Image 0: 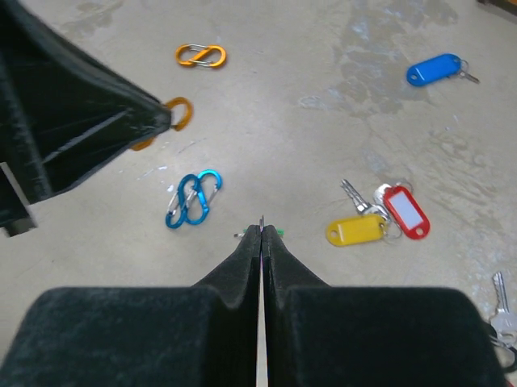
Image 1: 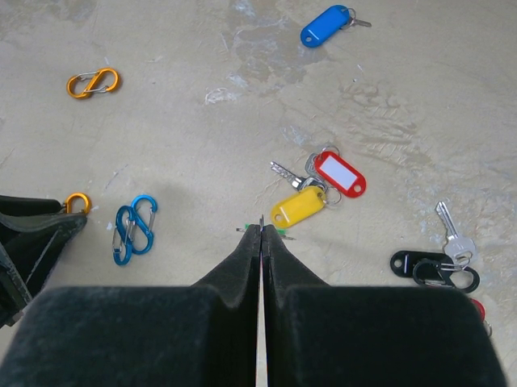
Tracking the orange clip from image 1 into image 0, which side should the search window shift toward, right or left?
right
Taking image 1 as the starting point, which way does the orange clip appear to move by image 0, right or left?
right
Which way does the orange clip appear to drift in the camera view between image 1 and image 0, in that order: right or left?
right
